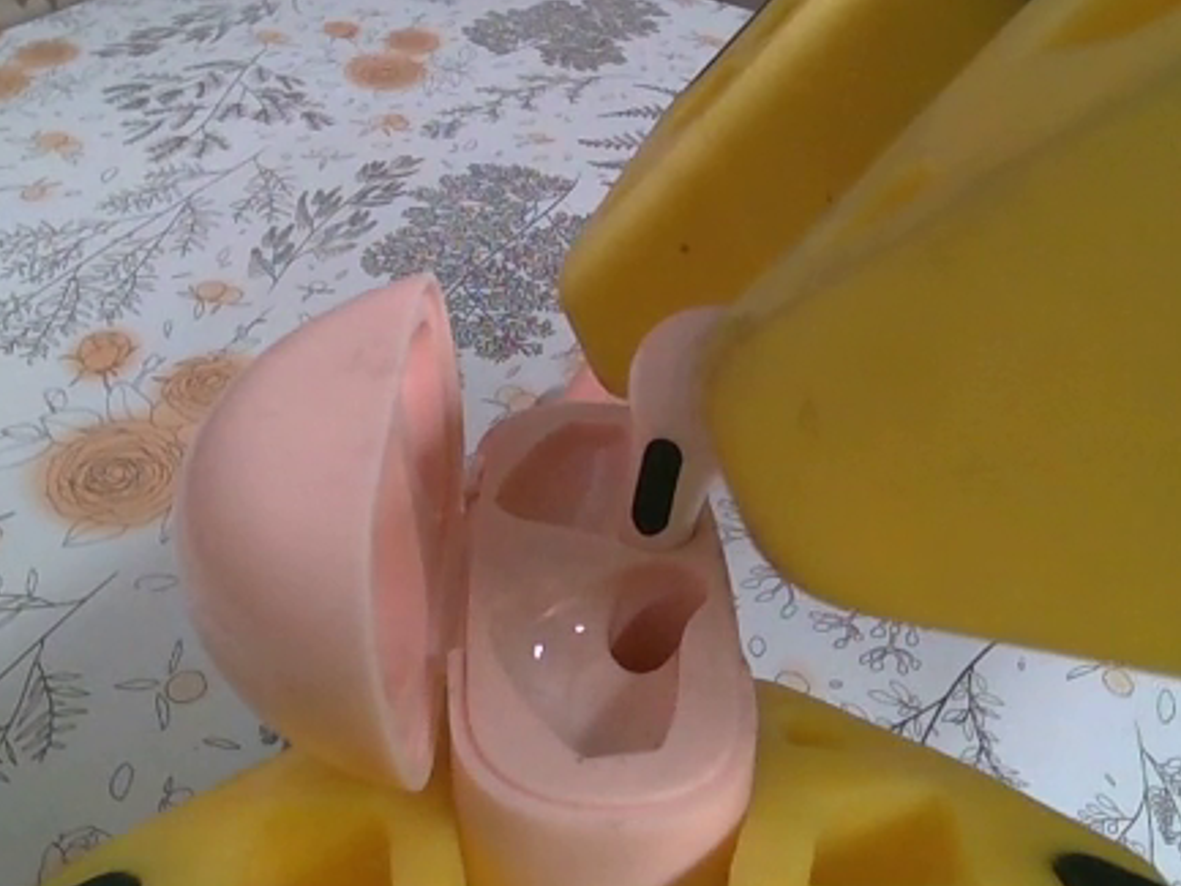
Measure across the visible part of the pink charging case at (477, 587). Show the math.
Physical size ≈ 4.4 cm
Opposite edges: (251, 367), (735, 839)
Size in pixels = √((735 − 251)² + (839 − 367)²) = 676 px
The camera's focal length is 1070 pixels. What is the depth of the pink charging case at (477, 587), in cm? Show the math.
Depth = focal length × physical size ÷ size in pixels = 1070 × 4.4 ÷ 676 = 7.0 cm
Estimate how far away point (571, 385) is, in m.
0.35
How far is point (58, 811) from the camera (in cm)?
22.6
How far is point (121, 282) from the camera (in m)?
0.37
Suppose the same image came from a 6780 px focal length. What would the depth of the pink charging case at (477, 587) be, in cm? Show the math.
Depth = focal length × physical size ÷ size in pixels = 6780 × 4.4 ÷ 676 = 44.1 cm
